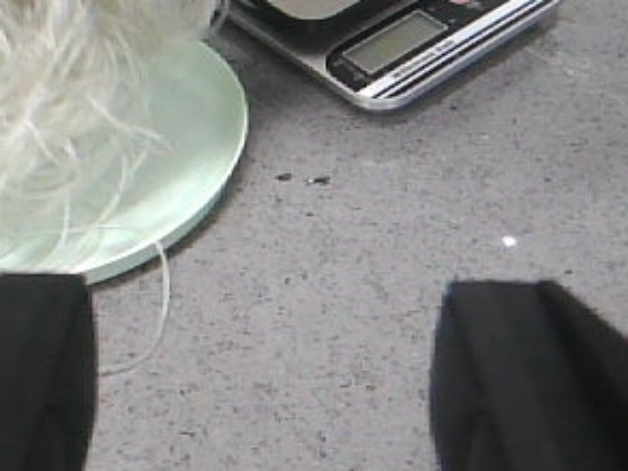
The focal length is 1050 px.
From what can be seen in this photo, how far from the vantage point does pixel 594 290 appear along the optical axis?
43.3 centimetres

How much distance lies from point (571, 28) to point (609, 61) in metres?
0.033

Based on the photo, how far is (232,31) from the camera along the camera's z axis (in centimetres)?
56.0

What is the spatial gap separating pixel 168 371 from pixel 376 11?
0.725 ft

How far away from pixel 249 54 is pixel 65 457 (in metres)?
0.459

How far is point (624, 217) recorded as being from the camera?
459 millimetres

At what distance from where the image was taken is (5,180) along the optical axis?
414 mm

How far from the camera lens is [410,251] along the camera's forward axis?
1.477 ft

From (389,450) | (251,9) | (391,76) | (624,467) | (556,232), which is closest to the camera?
(624,467)

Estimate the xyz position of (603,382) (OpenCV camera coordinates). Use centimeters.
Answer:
(2.5, 1.2, 9.3)

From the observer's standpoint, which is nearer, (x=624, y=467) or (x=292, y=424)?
(x=624, y=467)

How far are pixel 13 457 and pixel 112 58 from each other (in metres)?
0.346

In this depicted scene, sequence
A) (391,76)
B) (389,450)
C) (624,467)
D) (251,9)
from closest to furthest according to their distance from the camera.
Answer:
(624,467) → (389,450) → (391,76) → (251,9)

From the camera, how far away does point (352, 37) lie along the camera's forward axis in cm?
51.7

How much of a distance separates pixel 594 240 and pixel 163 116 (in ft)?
0.631

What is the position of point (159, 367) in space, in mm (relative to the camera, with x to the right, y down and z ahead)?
(-60, 51, 415)

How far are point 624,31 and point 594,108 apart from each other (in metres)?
0.068

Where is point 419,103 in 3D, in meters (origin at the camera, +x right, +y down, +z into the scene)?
(0.052, -0.065, 0.515)

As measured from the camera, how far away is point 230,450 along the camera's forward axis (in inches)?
15.36

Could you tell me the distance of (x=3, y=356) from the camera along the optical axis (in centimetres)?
9.6

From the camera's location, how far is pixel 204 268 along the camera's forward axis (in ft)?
1.470

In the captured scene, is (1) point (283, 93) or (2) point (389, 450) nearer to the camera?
(2) point (389, 450)

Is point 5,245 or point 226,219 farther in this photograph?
point 226,219
